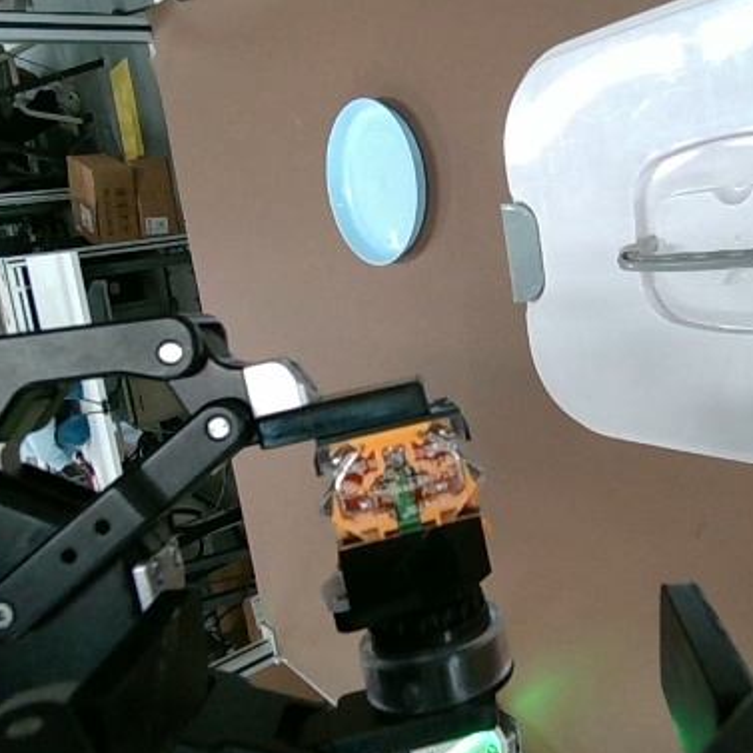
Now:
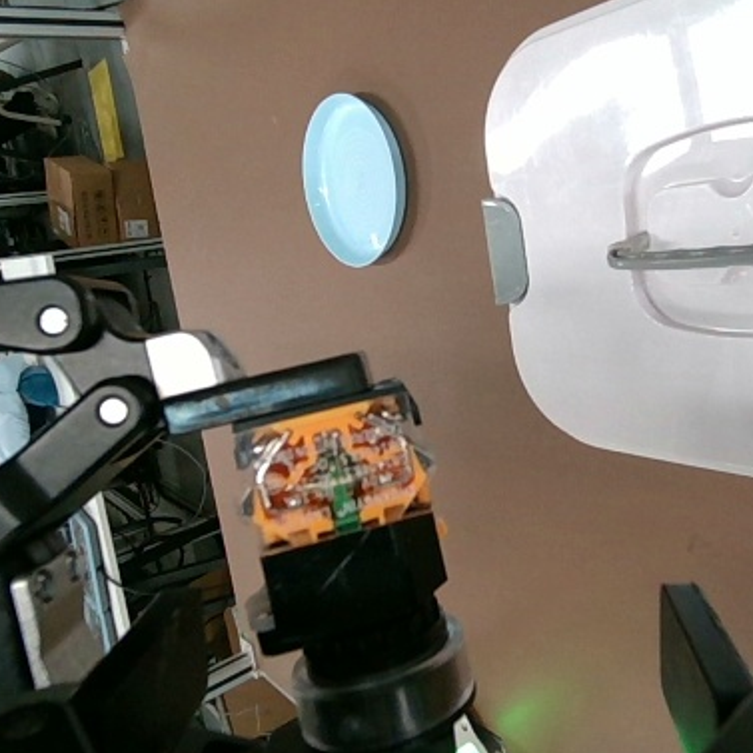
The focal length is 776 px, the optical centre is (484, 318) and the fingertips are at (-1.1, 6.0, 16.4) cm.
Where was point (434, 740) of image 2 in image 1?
[480, 704]
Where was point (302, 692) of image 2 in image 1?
[368, 662]
